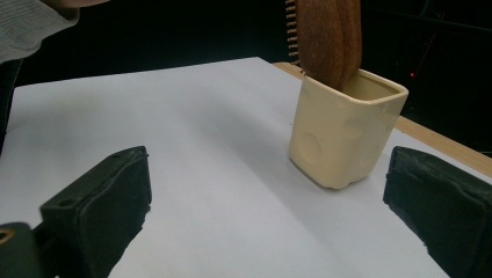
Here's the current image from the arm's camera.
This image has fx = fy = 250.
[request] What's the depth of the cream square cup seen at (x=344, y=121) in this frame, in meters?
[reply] 0.22 m
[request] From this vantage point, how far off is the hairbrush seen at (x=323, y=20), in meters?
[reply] 0.23 m
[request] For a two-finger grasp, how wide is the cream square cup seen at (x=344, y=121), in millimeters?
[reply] 98 mm
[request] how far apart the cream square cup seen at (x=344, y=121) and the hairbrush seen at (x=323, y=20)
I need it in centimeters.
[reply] 10 cm
